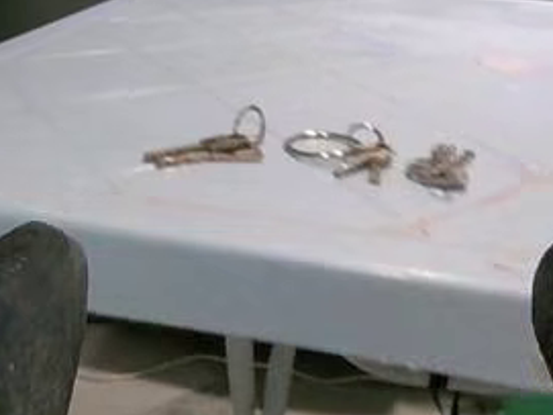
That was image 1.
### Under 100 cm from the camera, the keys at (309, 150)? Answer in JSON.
{"answer": true}

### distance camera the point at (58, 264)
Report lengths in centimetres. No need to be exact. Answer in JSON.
{"answer_cm": 9}

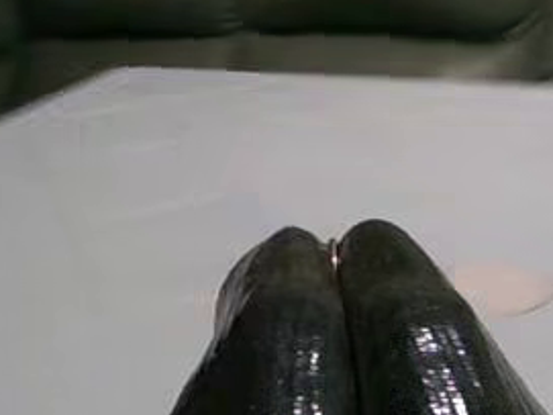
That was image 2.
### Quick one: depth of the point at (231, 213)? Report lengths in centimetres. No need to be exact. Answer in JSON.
{"answer_cm": 46}

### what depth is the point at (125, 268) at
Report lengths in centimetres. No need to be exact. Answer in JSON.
{"answer_cm": 39}

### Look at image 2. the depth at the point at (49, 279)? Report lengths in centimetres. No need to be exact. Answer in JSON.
{"answer_cm": 39}

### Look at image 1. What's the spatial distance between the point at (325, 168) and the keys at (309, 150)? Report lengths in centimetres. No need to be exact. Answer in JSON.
{"answer_cm": 3}

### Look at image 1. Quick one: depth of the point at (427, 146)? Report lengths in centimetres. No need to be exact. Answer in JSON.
{"answer_cm": 46}

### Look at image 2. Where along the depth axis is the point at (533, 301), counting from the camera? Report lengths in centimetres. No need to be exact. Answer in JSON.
{"answer_cm": 36}

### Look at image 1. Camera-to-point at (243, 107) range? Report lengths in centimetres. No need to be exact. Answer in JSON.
{"answer_cm": 50}

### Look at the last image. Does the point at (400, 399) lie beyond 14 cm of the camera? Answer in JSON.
{"answer": false}

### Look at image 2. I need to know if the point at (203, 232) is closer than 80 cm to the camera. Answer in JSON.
{"answer": true}

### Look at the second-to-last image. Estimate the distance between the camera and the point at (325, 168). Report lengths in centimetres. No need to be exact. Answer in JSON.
{"answer_cm": 42}

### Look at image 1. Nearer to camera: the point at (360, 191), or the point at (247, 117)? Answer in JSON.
{"answer": "point at (360, 191)"}

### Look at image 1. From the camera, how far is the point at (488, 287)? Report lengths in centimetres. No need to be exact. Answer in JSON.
{"answer_cm": 31}

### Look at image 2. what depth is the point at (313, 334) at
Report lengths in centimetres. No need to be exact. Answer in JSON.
{"answer_cm": 7}

